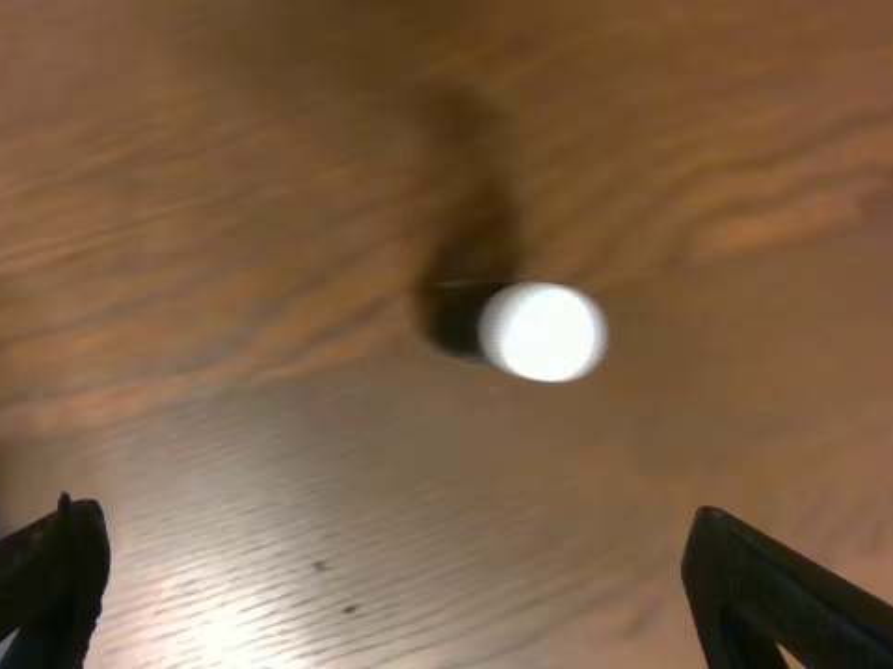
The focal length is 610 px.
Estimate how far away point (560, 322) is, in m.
0.181
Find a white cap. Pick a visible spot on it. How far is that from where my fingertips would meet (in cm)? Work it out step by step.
Where the fingertips would meet: at (393, 553), depth ≈ 9.5 cm
White cap: at (542, 326), depth ≈ 18.1 cm
Ahead = object depth - fingertip depth = 18.1 - 9.5 = 8.6 cm
Right of the fingertips ≈ 4.4 cm
Down from the fingertips ≈ -3.7 cm
Straight-line distance = sqrt(ahead^2 + right^2 + down^2) = sqrt(8.6^2 + 4.4^2 + (-3.7)^2) = 10.3 cm
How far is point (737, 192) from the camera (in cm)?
30.2
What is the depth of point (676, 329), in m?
0.302
